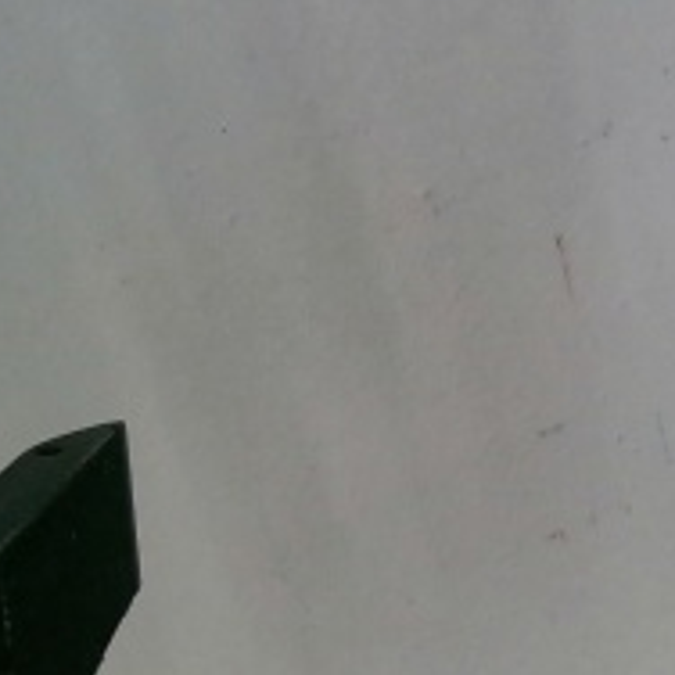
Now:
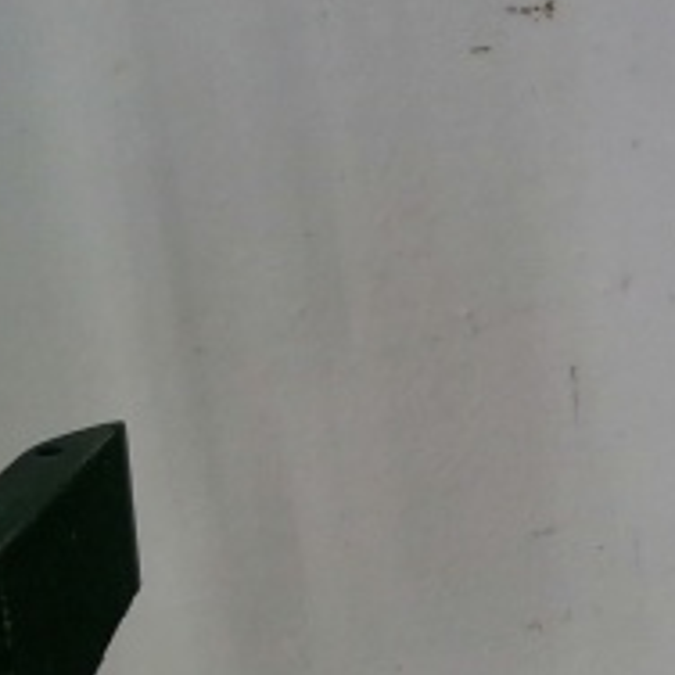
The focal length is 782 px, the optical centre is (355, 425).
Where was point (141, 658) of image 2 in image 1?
[127, 625]
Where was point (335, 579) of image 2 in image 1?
[324, 513]
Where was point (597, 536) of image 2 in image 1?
[615, 426]
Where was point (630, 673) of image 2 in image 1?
[673, 572]
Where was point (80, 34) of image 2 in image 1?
out of view
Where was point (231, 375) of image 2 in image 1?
[167, 302]
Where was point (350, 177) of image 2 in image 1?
[262, 53]
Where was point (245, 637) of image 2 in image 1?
[236, 587]
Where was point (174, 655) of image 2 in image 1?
[161, 616]
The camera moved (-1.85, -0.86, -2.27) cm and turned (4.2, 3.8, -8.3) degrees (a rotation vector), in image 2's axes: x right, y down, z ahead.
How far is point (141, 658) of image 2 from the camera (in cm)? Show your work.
Same point in image 1: (127, 625)
Lens distortion: small
With the camera's turn undone = (127, 625) rotated by (-4.2, -3.8, 8.3) degrees = (32, 652)
Shift in x = 32 - 141 = -109 px
Pixels from centre = 32 - 355 = -323 px
Depth = (focal length × move right - pixels from centre × move ahead) / shift = (782 × (-1.85) - (-323) × (-2.27)) / (-109) = (-1446.7 - 733.21) / (-109) = -2179.91 / (-109) = 20.0 cm
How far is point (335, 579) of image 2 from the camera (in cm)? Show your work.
Same point in image 1: (324, 513)
Lens distortion: small
With the camera's turn undone = (324, 513) rotated by (-4.2, -3.8, 8.3) degrees = (255, 563)
Shift in x = 255 - 335 = -80 px
Pixels from centre = 255 - 355 = -100 px
Depth = (focal length × move right - pixels from centre × move ahead) / shift = (782 × (-1.85) - (-100) × (-2.27)) / (-80) = (-1446.7 - 227) / (-80) = -1673.7 / (-80) = 20.9 cm
